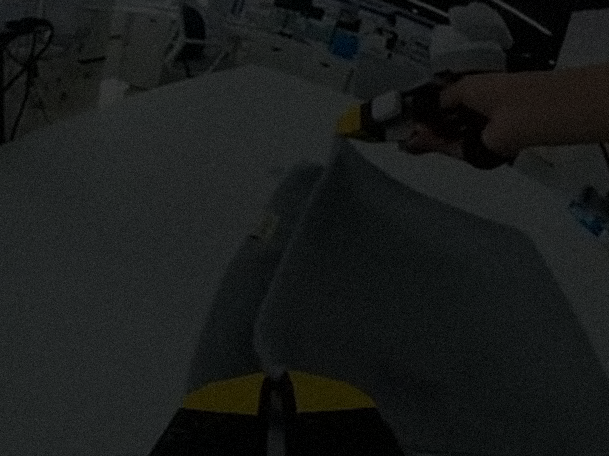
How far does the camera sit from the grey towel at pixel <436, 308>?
Maybe 0.26 meters.

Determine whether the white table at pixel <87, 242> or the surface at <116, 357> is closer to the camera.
Looks like the surface at <116, 357>.

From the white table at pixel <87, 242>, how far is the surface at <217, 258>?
Roughly 0.09 meters.

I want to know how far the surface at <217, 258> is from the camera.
Its depth is about 0.23 meters.

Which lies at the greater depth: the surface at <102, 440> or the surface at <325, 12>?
It would be the surface at <325, 12>.

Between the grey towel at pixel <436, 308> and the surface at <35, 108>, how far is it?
2.76 meters or so.

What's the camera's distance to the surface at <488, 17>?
Its depth is about 0.23 meters.

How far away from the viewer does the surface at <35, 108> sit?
It's 1.89 meters away.

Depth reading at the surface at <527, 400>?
Roughly 0.20 meters.

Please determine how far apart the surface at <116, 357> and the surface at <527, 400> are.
Approximately 0.27 meters.

